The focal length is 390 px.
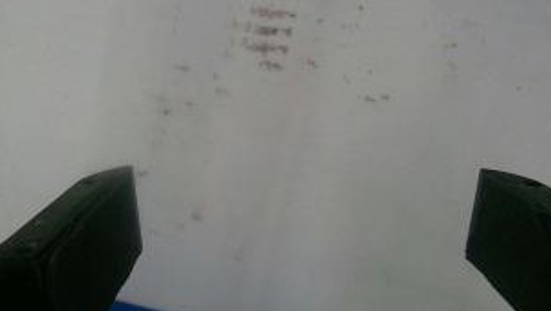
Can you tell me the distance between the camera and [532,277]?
0.245 ft

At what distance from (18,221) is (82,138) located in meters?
0.085

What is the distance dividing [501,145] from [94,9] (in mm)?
286

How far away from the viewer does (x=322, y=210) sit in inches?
10.78

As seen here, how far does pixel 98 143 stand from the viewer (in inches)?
10.86

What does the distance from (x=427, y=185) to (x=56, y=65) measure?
0.879 ft

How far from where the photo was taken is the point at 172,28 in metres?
0.260

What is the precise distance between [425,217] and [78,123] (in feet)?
0.825

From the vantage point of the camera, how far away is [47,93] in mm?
272

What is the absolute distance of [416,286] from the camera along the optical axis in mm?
279

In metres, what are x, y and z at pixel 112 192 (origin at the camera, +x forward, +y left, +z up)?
(0.079, 0.033, -0.008)

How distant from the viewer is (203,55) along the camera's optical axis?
262mm

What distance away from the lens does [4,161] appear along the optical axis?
282 mm

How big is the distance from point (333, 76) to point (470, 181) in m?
0.116

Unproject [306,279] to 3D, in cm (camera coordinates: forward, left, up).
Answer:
(28.3, -2.2, -8.9)

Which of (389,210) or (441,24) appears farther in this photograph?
(389,210)

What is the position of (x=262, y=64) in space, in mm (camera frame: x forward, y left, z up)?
(261, 9, 60)

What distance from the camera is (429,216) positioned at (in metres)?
0.271

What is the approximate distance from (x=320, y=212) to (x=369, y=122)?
2.76 inches
